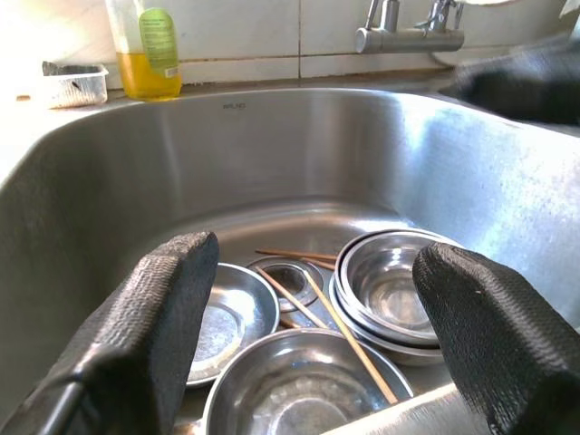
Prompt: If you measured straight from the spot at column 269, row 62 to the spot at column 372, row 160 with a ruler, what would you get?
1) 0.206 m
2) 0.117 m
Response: 1

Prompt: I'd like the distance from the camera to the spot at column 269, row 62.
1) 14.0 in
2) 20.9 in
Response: 2

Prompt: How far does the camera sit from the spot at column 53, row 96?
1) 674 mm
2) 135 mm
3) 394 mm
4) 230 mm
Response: 3

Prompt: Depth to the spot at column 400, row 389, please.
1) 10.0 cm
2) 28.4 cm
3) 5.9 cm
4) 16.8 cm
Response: 2

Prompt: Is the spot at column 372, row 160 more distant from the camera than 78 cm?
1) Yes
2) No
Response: 2

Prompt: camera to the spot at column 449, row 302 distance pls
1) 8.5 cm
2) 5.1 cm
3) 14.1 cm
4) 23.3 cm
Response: 1

